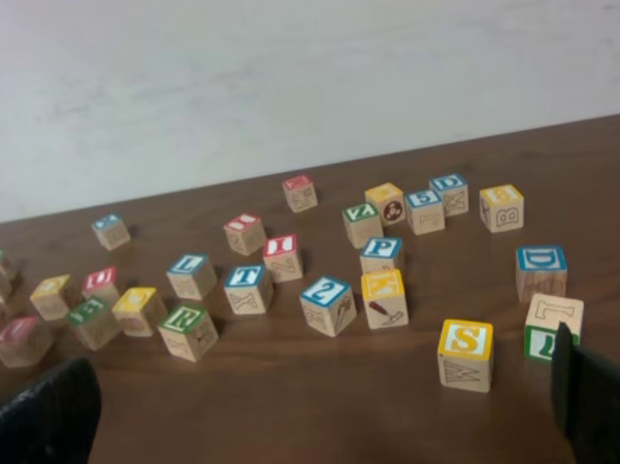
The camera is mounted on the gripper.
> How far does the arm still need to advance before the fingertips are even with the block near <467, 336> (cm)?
15.4 cm
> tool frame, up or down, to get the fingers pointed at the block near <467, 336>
down
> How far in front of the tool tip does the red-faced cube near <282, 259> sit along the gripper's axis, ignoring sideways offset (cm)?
28.4 cm
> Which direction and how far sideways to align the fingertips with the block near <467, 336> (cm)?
right by 9.0 cm
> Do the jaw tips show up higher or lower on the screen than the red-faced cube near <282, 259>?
lower
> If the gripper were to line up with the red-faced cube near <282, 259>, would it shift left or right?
left
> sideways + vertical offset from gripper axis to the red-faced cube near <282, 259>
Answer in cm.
left by 3.5 cm and down by 11.9 cm
